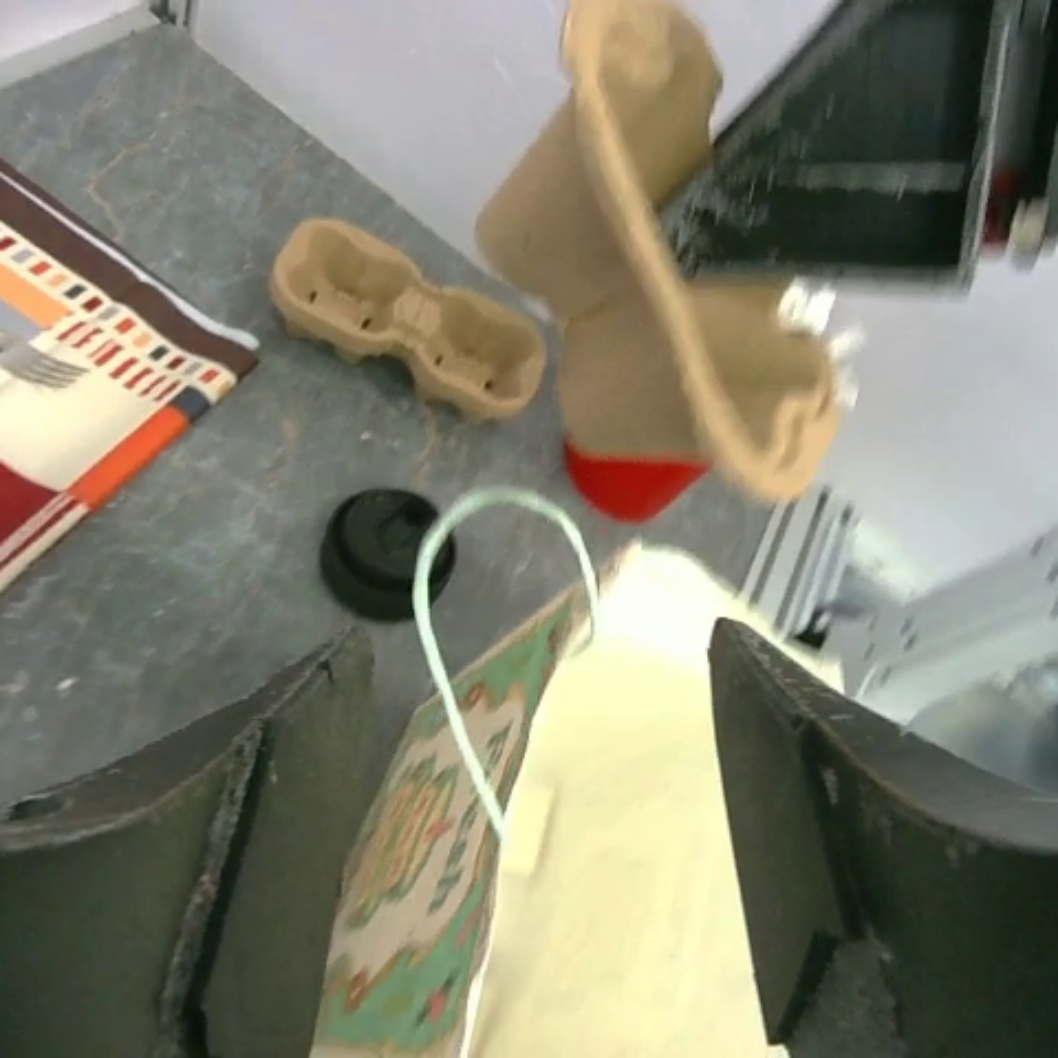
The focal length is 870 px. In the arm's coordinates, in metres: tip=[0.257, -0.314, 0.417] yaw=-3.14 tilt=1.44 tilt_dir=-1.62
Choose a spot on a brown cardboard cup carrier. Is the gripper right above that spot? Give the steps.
Brown cardboard cup carrier: at (651, 265)
Going straight down, the gripper lands at: (240, 925)
Offset right in the image ≈ 0.002 m
Offset up in the image ≈ 0.052 m
Image right, in the arm's axes = (cos(yaw), sin(yaw)) = (cos(-3.14), sin(-3.14)) = (-1.000, -0.002)
Image up, in the arm's axes = (-sin(yaw), cos(yaw)) = (0.002, -1.000)
Move = offset right × image right + offset up × image up = 0.002 × (-1.000, -0.002) + 0.052 × (0.002, -1.000) = (-0.002, -0.052) m
New position = tip + move = (0.257, -0.314) + (-0.002, -0.052) = (0.255, -0.366) m
Length of the move = √((-0.002)² + (-0.052)²) = 0.052 m
Lined up (within 0.02 m)? 0.052 ≥ 0.02, so no
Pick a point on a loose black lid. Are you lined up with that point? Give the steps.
Loose black lid: at (380, 552)
Going straight down, the gripper lands at: (240, 925)
Offset right in the image ≈ 0.043 m
Offset up in the image ≈ 0.223 m
Image right, in the arm's axes = (cos(yaw), sin(yaw)) = (cos(-3.14), sin(-3.14)) = (-1.000, -0.002)
Image up, in the arm's axes = (-sin(yaw), cos(yaw)) = (0.002, -1.000)
Move = offset right × image right + offset up × image up = 0.043 × (-1.000, -0.002) + 0.223 × (0.002, -1.000) = (-0.043, -0.223) m
New position = tip + move = (0.257, -0.314) + (-0.043, -0.223) = (0.214, -0.537) m
Length of the move = √((-0.043)² + (-0.223)²) = 0.227 m
Lined up (within 0.02 m)? 0.227 ≥ 0.02, so no
